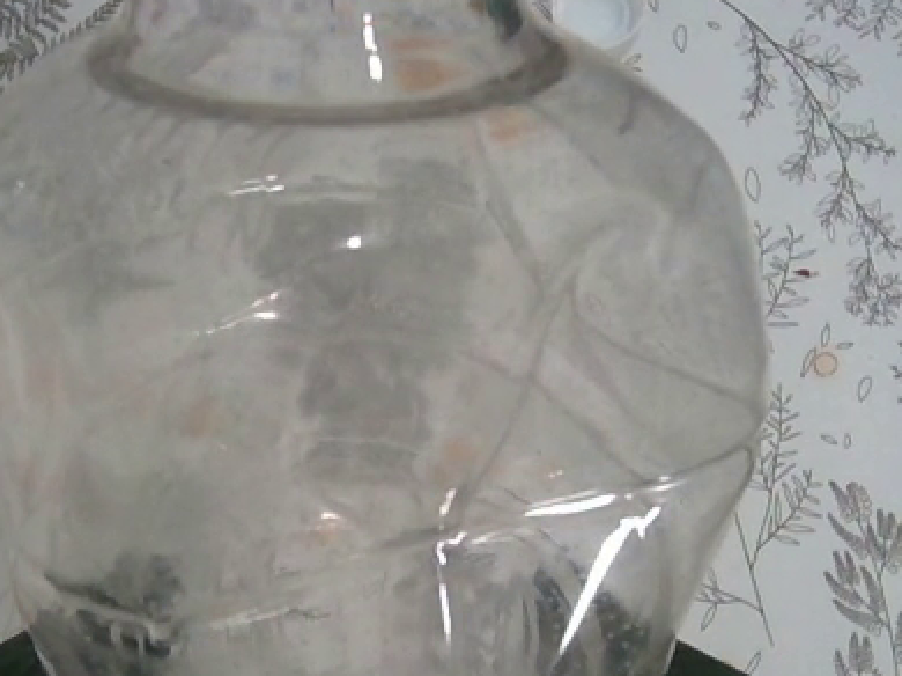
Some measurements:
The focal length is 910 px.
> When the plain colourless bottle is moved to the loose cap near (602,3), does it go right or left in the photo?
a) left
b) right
b) right
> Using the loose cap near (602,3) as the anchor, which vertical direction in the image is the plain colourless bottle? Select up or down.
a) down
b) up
a) down
